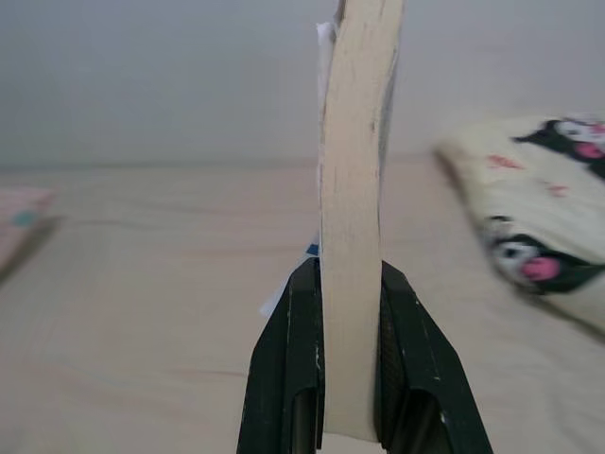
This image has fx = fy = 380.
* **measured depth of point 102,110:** 0.850 m
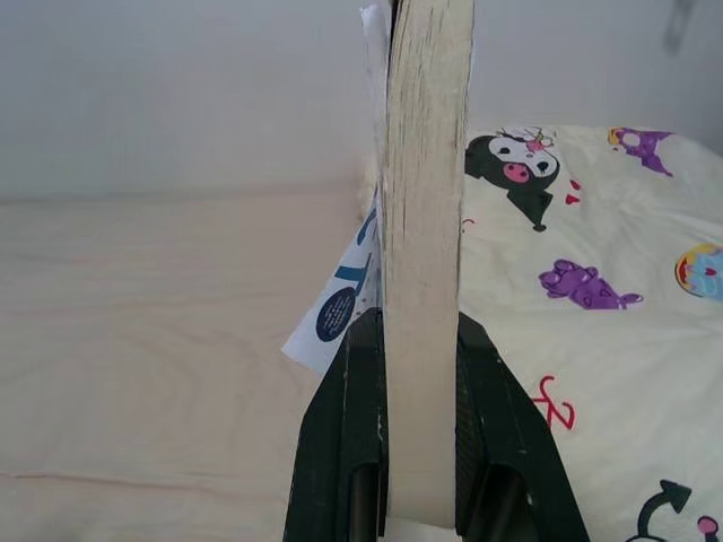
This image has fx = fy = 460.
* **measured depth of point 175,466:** 0.458 m
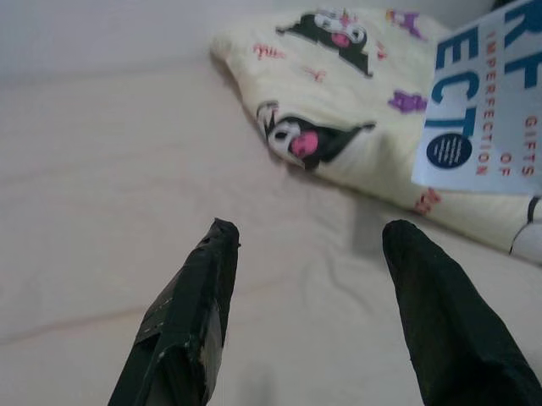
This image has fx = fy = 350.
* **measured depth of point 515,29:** 0.256 m
